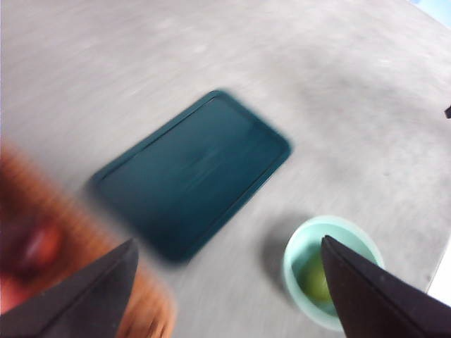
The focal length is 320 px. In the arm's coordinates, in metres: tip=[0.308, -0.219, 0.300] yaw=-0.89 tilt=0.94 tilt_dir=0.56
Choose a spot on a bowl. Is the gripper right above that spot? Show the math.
Bowl: at (299, 246)
Going straight down, the gripper lands at: (192, 330)
Error right in the picture ~ 0.129 m
Error up in the picture ~ 0.095 m
Picture right, in the arm's axes = (cos(yaw), sin(yaw)) = (cos(-0.89), sin(-0.89)) = (0.629, -0.777)
Picture up, in the arm's axes = (-sin(yaw), cos(yaw)) = (0.777, 0.629)
Move = error right * picture right + error up * picture up = 0.129 * (0.629, -0.777) + 0.095 * (0.777, 0.629) = (0.155, -0.040) m
New position = tip + move = (0.308, -0.219) + (0.155, -0.040) = (0.463, -0.259) m
Distance to move = sqrt(0.155**2 + (-0.040)**2) = 0.160 m
Lined up (within 0.02 m)? 0.160 >= 0.02, so no
